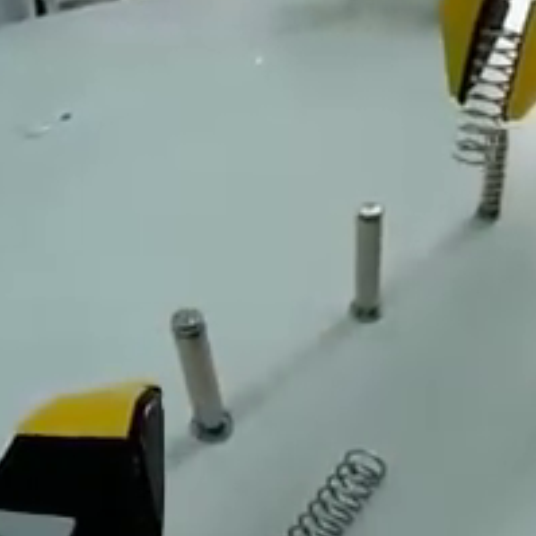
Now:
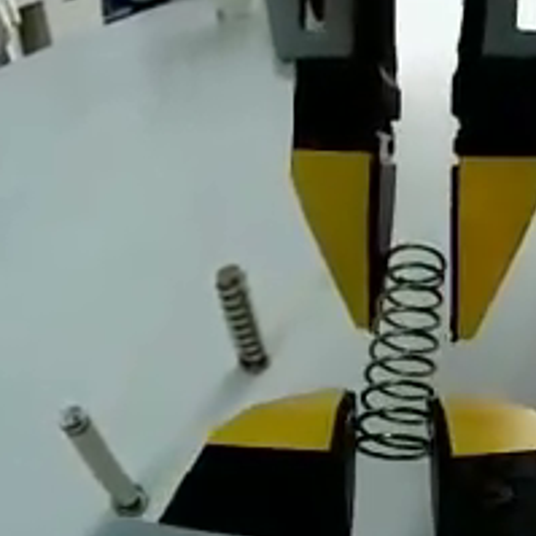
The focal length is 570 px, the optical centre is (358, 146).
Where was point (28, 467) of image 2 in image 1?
[101, 376]
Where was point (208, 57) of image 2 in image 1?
[334, 26]
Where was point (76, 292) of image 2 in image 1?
[180, 216]
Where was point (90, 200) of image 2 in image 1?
[203, 134]
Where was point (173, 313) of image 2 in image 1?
[281, 254]
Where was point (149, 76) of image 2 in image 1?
[272, 33]
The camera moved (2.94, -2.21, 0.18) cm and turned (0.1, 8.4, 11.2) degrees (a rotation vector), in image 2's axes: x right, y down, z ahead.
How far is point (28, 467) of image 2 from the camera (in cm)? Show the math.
Match in image 1: (101, 376)
Lens distortion: too large to triangulate
Depth ≈ 19.6 cm
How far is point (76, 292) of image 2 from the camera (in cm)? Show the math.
Match in image 1: (180, 216)
Lens distortion: too large to triangulate
Depth ≈ 32.1 cm
